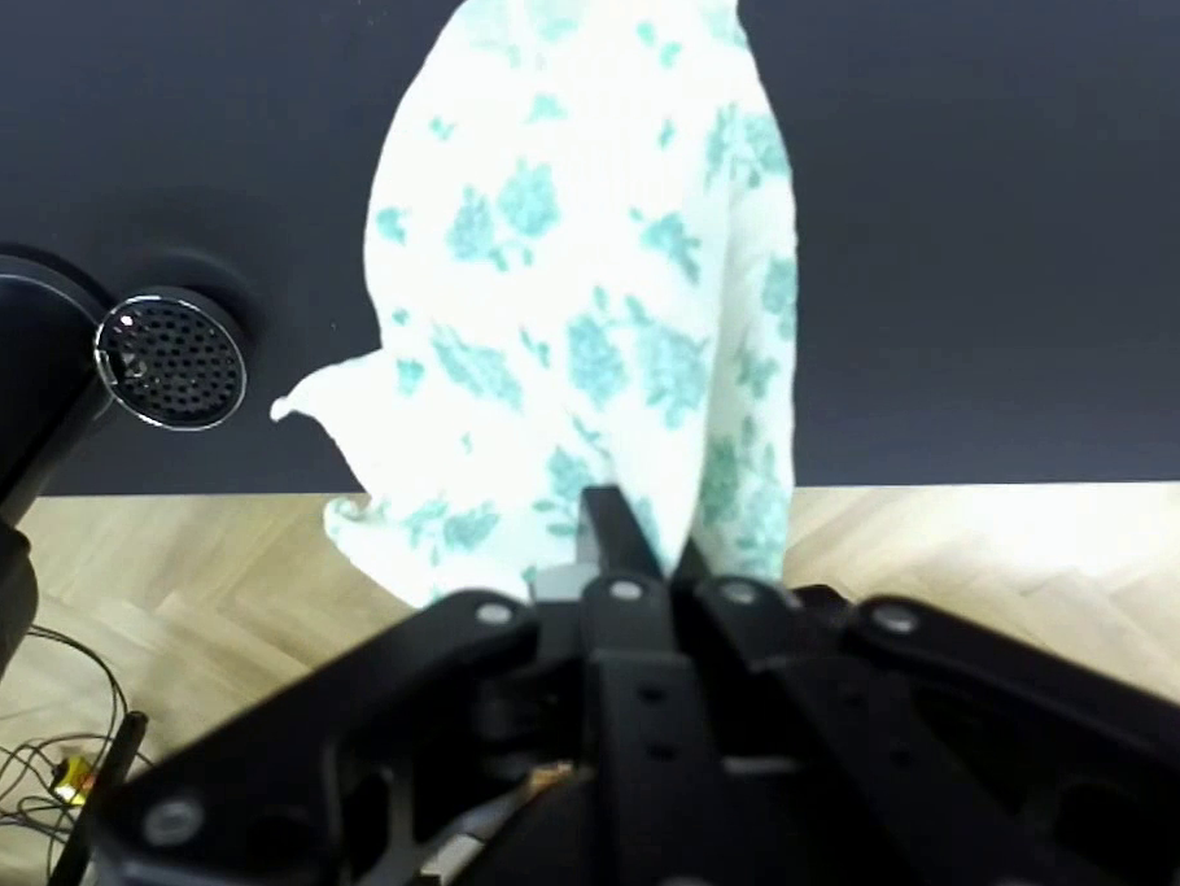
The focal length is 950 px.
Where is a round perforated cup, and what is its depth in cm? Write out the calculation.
Position in the image: (169, 339)
Edges: (96, 359), (243, 359)
Span in the image = 243 - 96 = 147 px
True span ≈ 8.9 cm
Depth = focal length * true span / span in the image = 950 * 8.9 / 147 = 57.5 cm
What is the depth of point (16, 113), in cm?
51.2
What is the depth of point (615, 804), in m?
0.080
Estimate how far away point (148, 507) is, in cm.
164.3
